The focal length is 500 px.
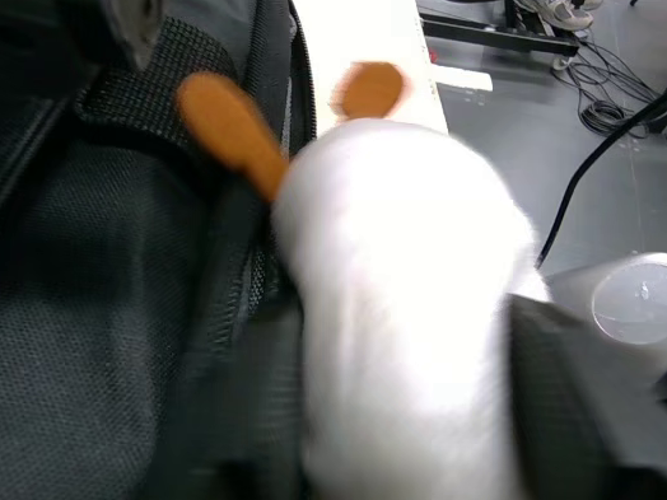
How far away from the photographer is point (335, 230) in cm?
8.3

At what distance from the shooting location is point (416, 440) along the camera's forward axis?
0.228 feet

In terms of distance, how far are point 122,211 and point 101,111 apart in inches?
0.84

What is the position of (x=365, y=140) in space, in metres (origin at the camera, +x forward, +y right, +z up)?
(0.095, 0.006, 0.021)

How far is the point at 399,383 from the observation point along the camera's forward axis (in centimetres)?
7.1

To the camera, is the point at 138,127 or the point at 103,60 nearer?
the point at 103,60

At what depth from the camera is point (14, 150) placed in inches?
3.57

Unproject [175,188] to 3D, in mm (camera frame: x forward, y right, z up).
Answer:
(107, -33, 13)

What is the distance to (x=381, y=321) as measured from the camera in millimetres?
74

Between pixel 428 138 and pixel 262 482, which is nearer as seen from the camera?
pixel 262 482

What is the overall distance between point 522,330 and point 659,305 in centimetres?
25.7

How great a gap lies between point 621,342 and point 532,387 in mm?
262

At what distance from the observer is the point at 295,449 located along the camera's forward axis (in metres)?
0.07

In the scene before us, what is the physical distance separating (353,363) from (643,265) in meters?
0.29

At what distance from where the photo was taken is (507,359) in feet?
0.26

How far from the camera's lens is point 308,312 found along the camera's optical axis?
0.08 m

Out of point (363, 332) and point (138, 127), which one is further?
point (138, 127)

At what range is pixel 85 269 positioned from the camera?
0.10 metres

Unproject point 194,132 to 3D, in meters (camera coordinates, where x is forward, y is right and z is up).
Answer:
(0.107, -0.029, 0.025)

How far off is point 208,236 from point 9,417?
4.7cm
